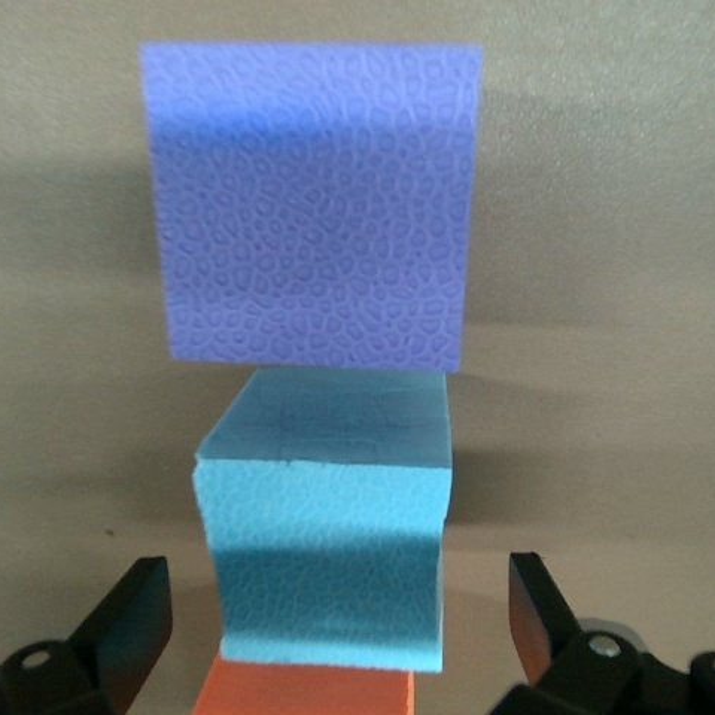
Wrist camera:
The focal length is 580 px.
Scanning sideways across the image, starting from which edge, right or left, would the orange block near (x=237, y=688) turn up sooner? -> left
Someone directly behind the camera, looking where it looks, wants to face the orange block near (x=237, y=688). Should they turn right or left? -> left
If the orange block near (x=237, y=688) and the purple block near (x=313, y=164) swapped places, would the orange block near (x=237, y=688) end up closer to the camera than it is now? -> yes
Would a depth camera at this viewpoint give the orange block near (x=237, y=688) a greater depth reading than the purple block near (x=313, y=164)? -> yes
